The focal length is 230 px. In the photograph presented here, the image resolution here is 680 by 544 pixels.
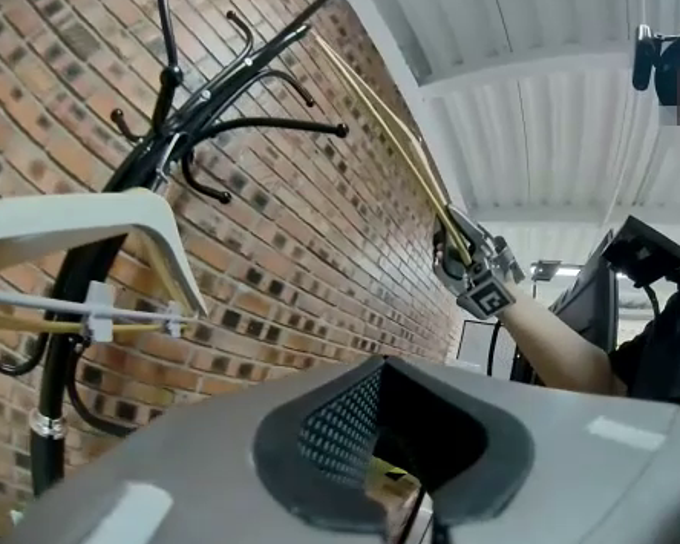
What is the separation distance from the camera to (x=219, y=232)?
1.748 feet

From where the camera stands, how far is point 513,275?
314mm

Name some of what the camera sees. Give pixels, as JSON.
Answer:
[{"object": "rack", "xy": [146, 160]}]

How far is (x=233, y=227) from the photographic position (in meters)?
0.556

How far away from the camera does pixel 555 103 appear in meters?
0.839

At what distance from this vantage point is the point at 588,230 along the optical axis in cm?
155.3

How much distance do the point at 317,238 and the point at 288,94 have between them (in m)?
0.462

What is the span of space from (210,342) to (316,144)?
0.647 metres

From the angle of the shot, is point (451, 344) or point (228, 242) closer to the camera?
point (228, 242)

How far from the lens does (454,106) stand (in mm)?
1256

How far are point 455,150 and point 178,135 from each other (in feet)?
6.548

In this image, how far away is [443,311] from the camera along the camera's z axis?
5.434 feet

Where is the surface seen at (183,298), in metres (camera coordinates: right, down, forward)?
(-0.243, 0.044, 0.335)

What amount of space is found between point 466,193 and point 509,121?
92.7 cm

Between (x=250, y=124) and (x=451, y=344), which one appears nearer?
(x=250, y=124)

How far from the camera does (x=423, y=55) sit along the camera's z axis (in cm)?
102.5

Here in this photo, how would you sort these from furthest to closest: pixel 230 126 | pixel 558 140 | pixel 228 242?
pixel 558 140, pixel 228 242, pixel 230 126

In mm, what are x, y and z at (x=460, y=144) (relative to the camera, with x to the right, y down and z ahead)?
(957, -1031, 1530)
